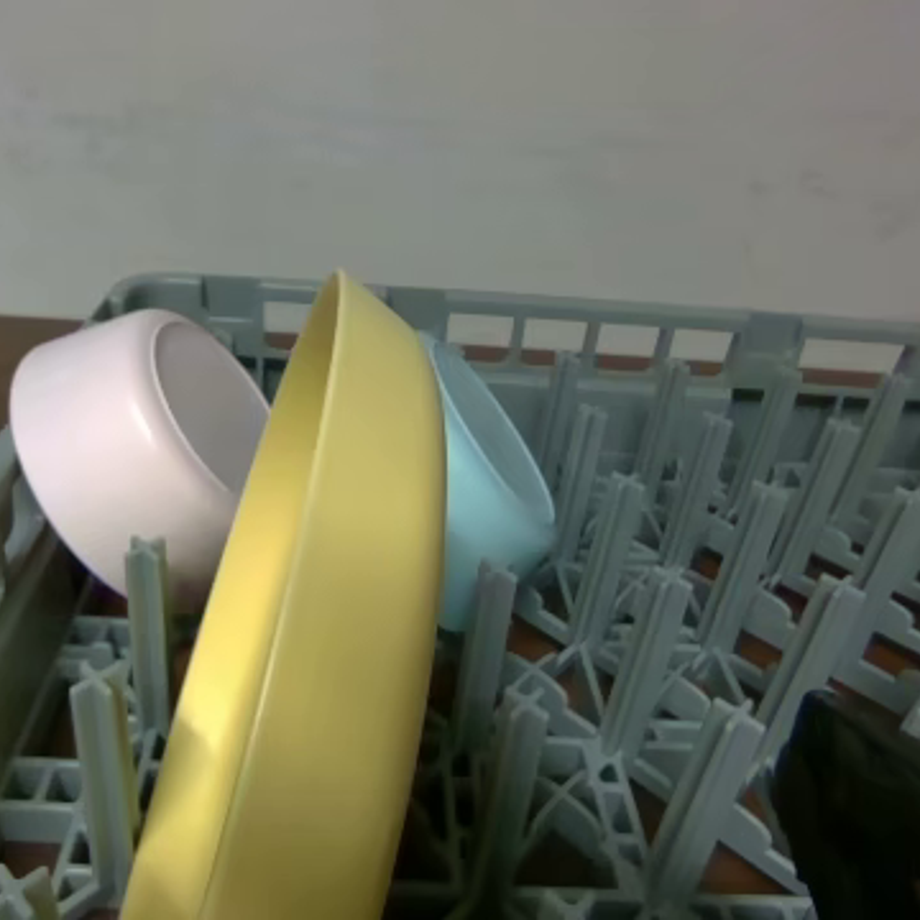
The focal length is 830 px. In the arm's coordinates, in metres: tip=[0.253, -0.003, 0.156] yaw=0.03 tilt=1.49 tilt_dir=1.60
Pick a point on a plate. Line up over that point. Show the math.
Plate: at (320, 589)
Going straight down, the gripper lands at: (363, 760)
Offset right in the picture ≈ -0.005 m
Offset up in the picture ≈ 0.006 m
Picture right, in the arm's axes = (cos(yaw), sin(yaw)) = (cos(0.03), sin(0.03)) = (1.000, 0.030)
Picture up, in the arm's axes = (-sin(yaw), cos(yaw)) = (-0.030, 1.000)
Move = offset right × picture right + offset up × picture up = -0.005 × (1.000, 0.030) + 0.006 × (-0.030, 1.000) = (-0.005, 0.006) m
New position = tip + move = (0.253, -0.003) + (-0.005, 0.006) = (0.248, 0.003) m
Length of the move = √((-0.005)² + 0.006²) = 0.008 m
Lined up to begin with (within 0.02 m)? 0.008 < 0.02, so yes
